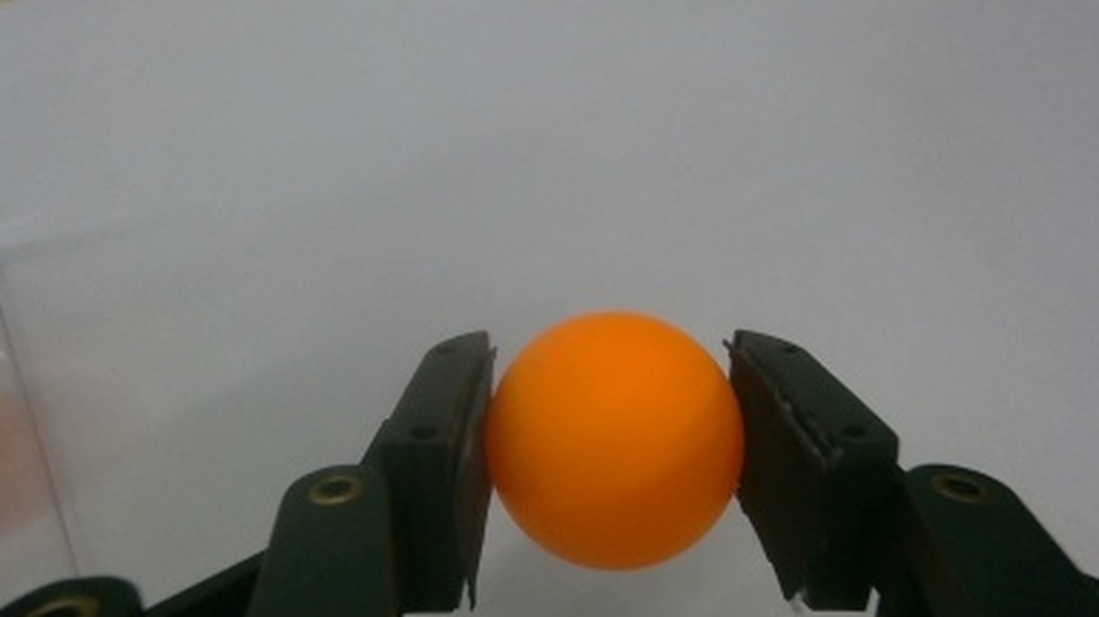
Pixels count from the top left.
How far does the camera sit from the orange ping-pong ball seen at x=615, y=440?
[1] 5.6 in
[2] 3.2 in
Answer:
2
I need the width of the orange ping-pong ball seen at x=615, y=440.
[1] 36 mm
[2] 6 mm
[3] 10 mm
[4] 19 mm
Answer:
1
